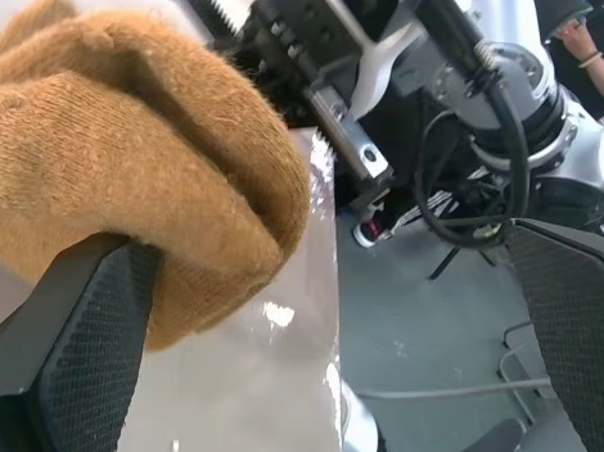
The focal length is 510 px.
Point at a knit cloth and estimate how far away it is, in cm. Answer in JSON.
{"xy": [95, 122], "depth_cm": 8.5}
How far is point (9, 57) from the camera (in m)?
0.10
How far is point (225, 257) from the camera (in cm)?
9.1
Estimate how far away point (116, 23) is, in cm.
9.3
